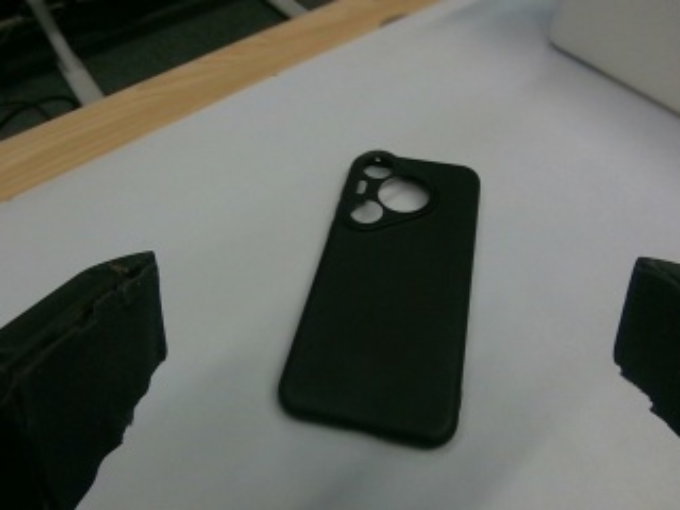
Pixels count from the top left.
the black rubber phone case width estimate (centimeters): 7.5
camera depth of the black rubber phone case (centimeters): 20.2
